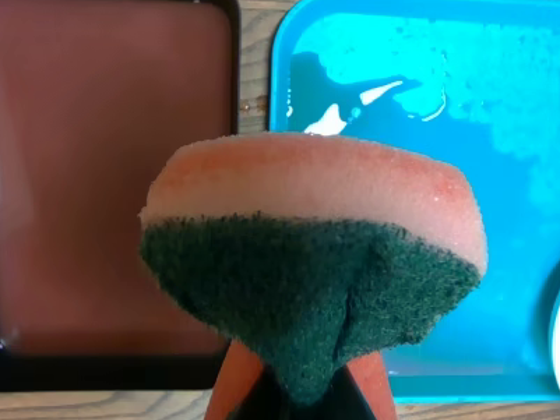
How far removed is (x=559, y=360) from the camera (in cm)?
34.1

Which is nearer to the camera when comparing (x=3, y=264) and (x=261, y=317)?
(x=261, y=317)

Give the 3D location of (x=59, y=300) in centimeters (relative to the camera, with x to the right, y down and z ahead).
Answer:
(-16.2, 6.7, 34.0)

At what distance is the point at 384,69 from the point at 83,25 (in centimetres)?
20.6

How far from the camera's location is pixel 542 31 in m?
0.316

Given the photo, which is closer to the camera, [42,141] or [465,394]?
[42,141]

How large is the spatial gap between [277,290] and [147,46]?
0.287 m

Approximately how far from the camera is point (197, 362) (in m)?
0.349

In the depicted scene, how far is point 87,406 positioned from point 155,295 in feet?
0.358

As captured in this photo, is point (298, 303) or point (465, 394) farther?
point (465, 394)

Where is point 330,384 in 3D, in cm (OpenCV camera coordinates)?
(0.9, 2.9, 7.5)

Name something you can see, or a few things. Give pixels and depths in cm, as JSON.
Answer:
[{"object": "turquoise tray", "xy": [455, 147], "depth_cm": 33.0}, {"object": "orange-and-green sponge", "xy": [316, 272], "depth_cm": 6.5}]

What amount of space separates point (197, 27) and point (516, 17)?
22.2cm

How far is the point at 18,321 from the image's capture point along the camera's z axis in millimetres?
341

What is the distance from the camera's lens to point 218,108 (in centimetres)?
32.0

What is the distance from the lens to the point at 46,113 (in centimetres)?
31.7

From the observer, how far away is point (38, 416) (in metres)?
0.358

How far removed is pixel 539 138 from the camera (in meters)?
0.330
